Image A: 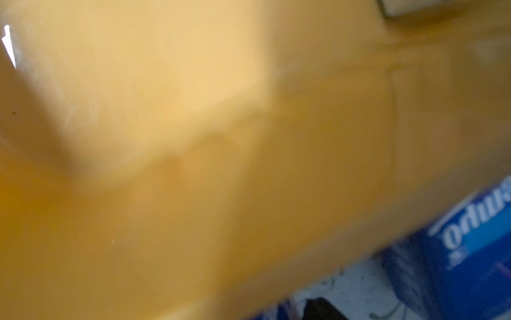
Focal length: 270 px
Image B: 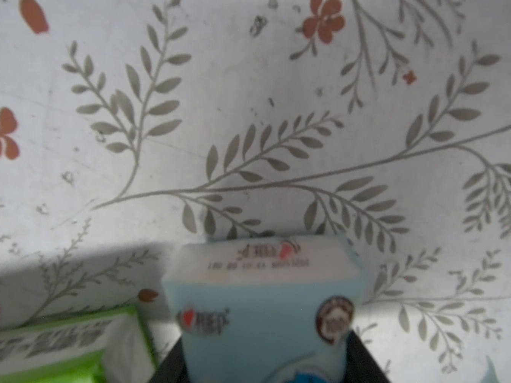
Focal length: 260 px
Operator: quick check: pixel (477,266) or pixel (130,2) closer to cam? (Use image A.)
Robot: Pixel (130,2) is nearer.
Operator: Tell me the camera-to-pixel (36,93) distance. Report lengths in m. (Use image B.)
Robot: I'd say 0.082 m.
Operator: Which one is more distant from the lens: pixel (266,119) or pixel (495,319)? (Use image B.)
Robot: It's pixel (495,319).
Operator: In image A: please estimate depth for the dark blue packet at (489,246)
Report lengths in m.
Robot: Somewhere near 0.106 m.
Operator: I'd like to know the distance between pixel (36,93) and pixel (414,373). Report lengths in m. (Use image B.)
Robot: Close to 0.174 m.
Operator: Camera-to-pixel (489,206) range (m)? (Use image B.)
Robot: Its depth is about 0.092 m.
